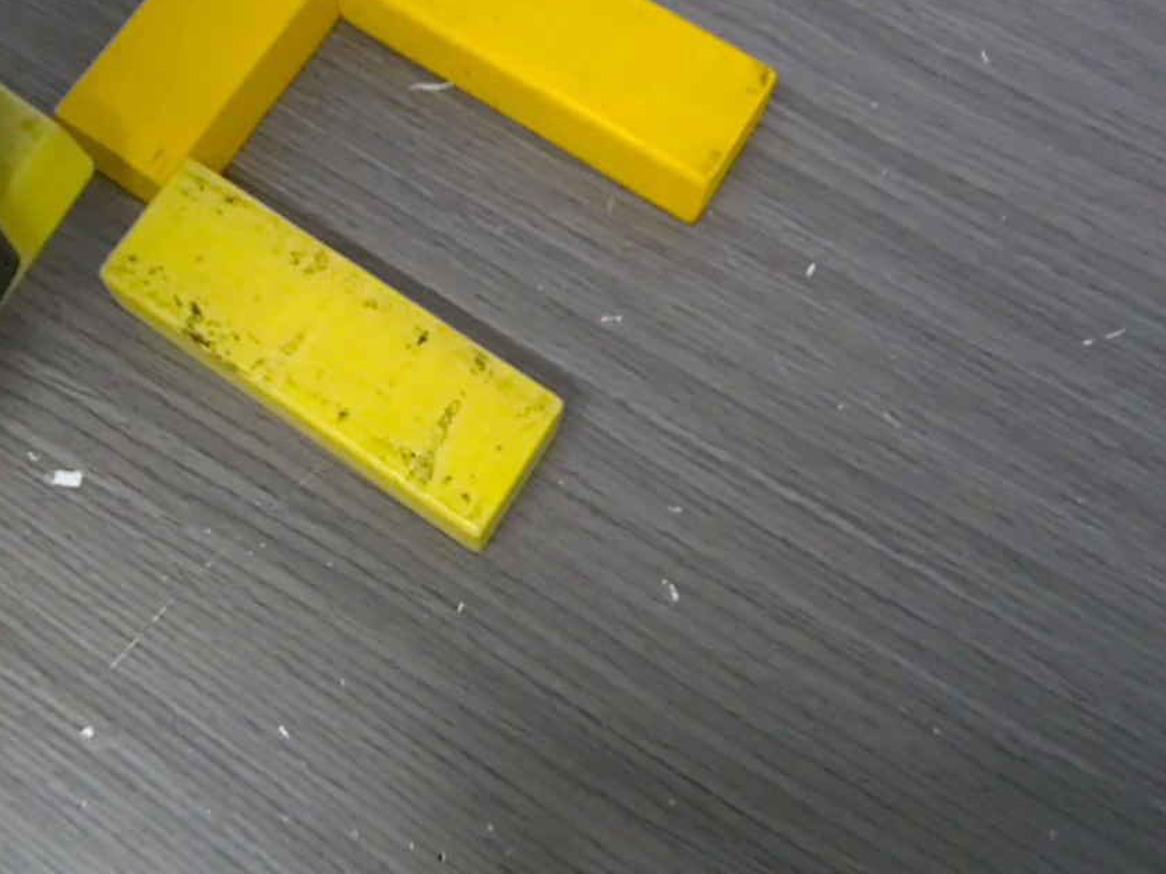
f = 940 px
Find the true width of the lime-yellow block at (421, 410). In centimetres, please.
The lime-yellow block at (421, 410): about 3.0 centimetres.

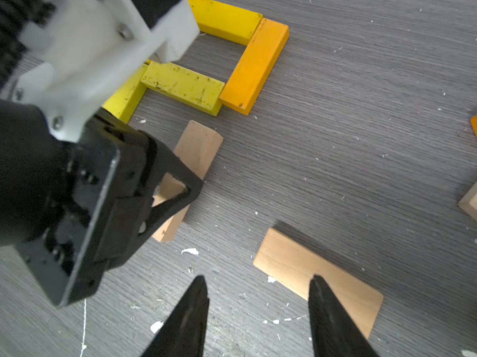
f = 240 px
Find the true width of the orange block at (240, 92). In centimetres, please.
The orange block at (240, 92): about 3.2 centimetres.

